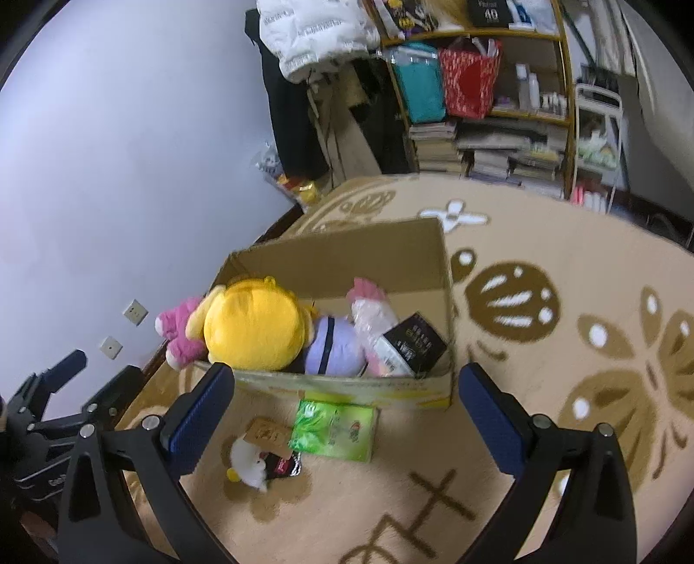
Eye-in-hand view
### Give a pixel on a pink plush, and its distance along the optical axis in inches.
(x=180, y=329), 8.2 in

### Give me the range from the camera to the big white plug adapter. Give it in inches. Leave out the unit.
No big white plug adapter in this image

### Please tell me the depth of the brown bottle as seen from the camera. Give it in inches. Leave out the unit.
Not found

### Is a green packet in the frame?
Yes

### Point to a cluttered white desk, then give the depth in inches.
Not in frame

